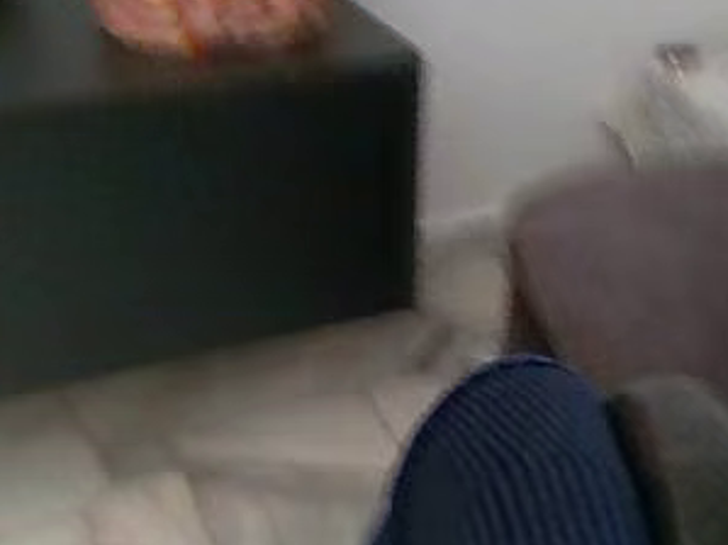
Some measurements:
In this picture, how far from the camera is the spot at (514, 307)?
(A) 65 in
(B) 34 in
B
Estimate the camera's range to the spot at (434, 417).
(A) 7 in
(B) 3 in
B
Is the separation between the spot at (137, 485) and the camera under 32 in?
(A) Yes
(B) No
B
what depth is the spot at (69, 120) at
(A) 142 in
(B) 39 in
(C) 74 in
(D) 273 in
B
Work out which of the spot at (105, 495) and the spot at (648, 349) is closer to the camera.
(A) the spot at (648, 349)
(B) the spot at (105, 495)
A
